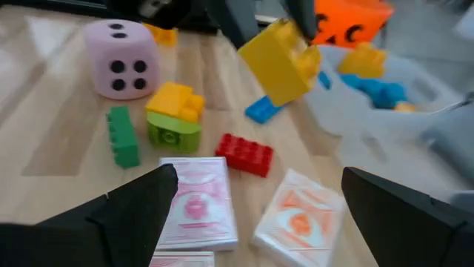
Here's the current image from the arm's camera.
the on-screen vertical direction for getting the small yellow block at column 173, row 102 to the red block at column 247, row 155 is down
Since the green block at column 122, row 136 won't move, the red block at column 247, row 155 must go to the left in the image to meet it.
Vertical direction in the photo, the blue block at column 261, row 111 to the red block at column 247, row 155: down.
